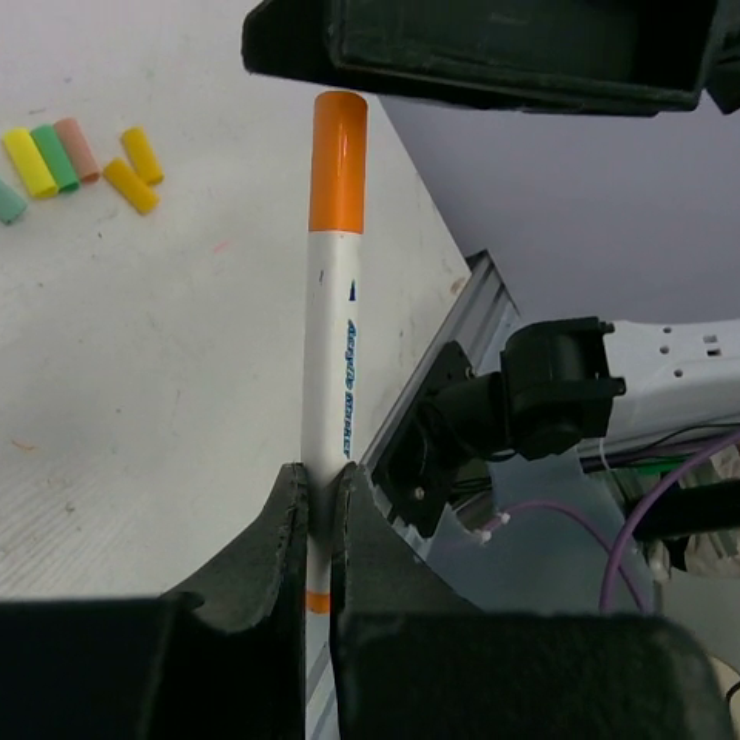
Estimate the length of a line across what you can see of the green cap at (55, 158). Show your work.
Real size ≈ 3.4 cm
Opposite edges: (40, 127), (72, 191)
Apparent size = √((72 - 40)² + (191 - 127)²) = 72 px
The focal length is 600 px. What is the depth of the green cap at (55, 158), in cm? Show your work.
Distance = focal length · real size / apparent size = 600 · 3.4 / 72 = 28.3 cm
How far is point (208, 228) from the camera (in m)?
0.369
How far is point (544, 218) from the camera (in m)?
0.678
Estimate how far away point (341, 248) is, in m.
0.127
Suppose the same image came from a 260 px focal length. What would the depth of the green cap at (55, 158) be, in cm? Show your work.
Distance = focal length · real size / apparent size = 260 · 3.4 / 72 = 12.3 cm
